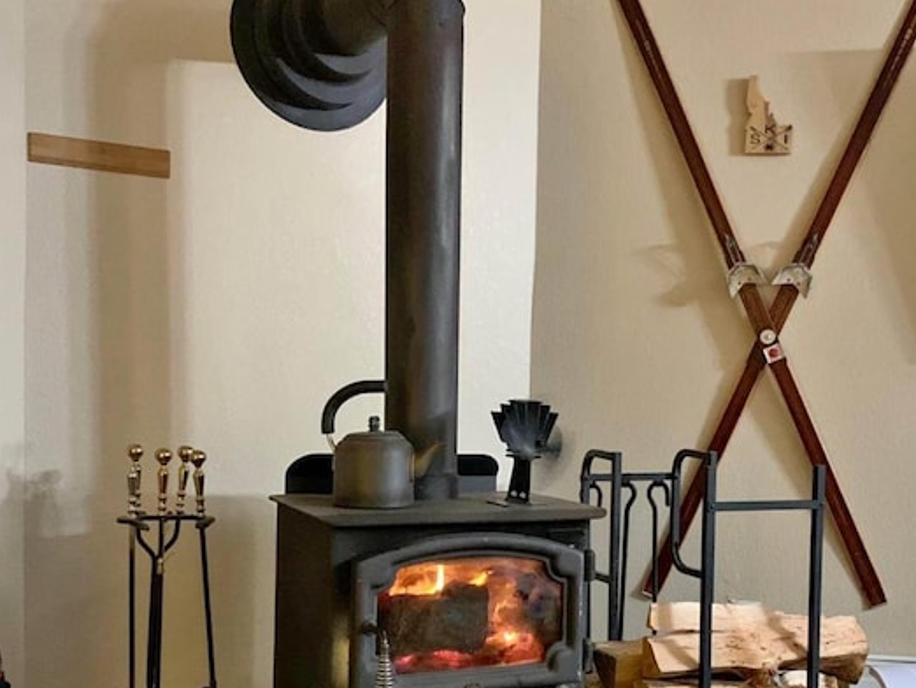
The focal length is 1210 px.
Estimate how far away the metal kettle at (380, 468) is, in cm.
233.4
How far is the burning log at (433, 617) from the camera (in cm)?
237.3
